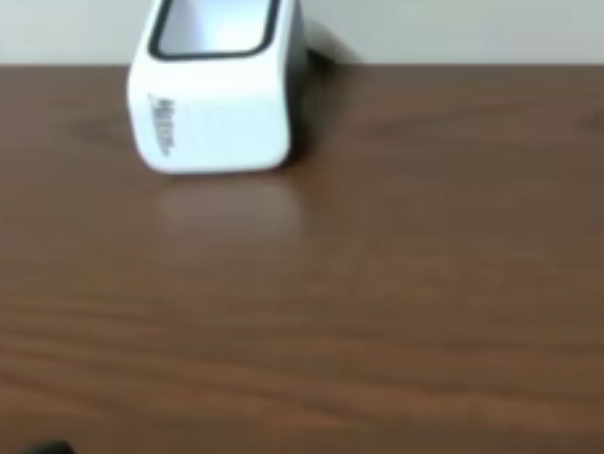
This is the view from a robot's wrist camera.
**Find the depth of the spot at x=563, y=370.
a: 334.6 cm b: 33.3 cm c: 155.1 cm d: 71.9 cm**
b

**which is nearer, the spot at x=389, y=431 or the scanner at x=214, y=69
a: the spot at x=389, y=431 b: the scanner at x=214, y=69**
a

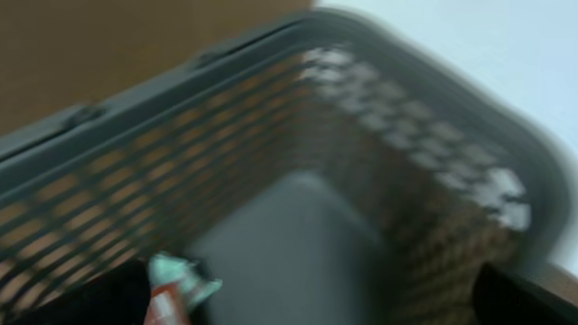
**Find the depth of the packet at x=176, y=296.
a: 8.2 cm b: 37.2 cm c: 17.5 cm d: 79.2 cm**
b

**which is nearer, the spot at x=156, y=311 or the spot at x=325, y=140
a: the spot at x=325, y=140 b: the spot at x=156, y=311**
b

